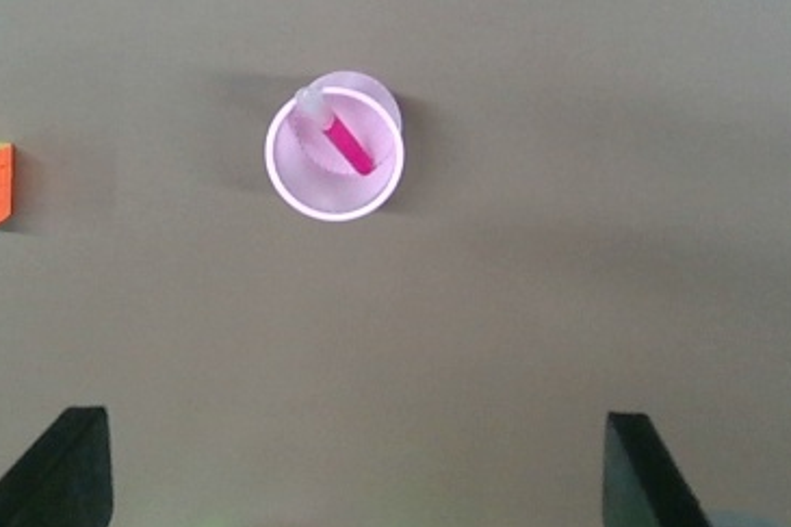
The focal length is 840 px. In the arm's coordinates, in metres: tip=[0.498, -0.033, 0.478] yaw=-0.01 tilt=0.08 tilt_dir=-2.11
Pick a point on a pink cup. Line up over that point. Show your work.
Pink cup: pixel (310, 174)
Where the gripper would land: (422, 130)
Offset right in the image ≈ -0.079 m
Offset up in the image ≈ -0.024 m
Image right, in the arm's axes = (cos(yaw), sin(yaw)) = (cos(-0.01), sin(-0.01)) = (1.000, -0.010)
Image up, in the arm's axes = (-sin(yaw), cos(yaw)) = (0.010, 1.000)
Move = offset right * image right + offset up * image up = -0.079 * (1.000, -0.010) + (-0.024) * (0.010, 1.000) = (-0.079, -0.023) m
Goal = tip + move = (0.498, -0.033) + (-0.079, -0.023) = (0.419, -0.056) m
Distance to move = sqrt((-0.079)^2 + (-0.023)^2) = 0.082 m
Lined up to begin with (within 0.02 m)? 0.082 >= 0.02, so no
